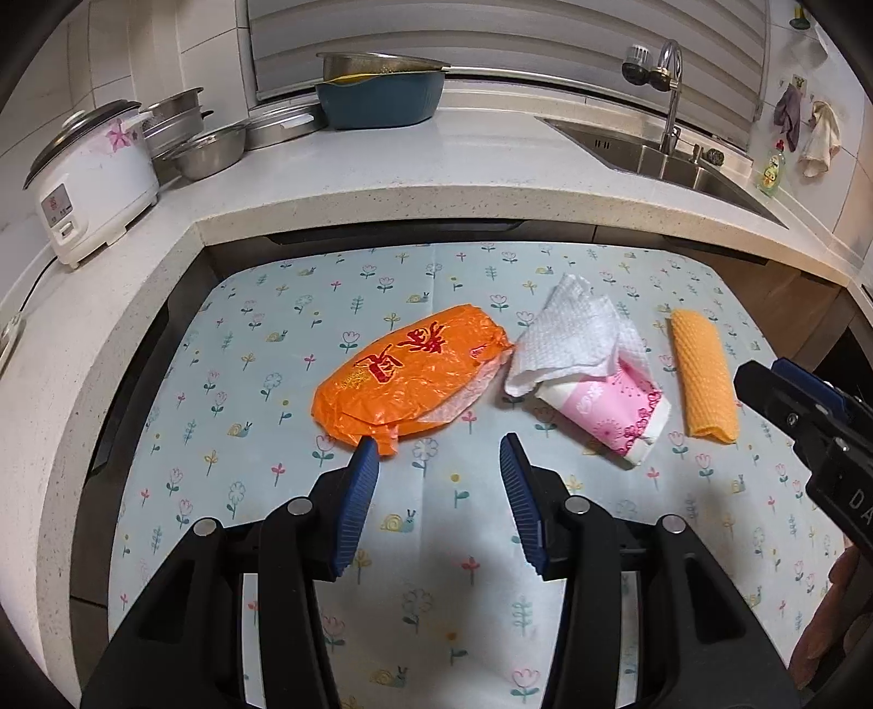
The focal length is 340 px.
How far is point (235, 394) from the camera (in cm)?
24.1
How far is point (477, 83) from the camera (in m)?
0.642
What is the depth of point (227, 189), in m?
0.370
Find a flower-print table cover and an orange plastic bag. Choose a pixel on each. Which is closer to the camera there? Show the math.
Flower-print table cover: pixel (441, 614), depth ≈ 14.2 cm
Orange plastic bag: pixel (410, 375), depth ≈ 20.8 cm
Depths: 14.2 < 20.8
Closer to the camera: flower-print table cover
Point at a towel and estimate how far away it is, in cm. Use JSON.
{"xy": [707, 387], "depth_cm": 20.6}
